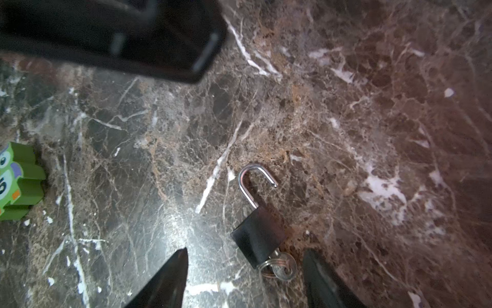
### How far is the dark padlock located at 258,236 from where the fingertips are in centimetres? Reply in plain English.
The gap is 3.5 cm.

### how should u move the fingers to reach the padlock shackle (side, height, depth)
(in centimetres) Reply in plain English.
The fingertips need to go 1.0 cm to the right, 1.6 cm up and 6.6 cm forward.

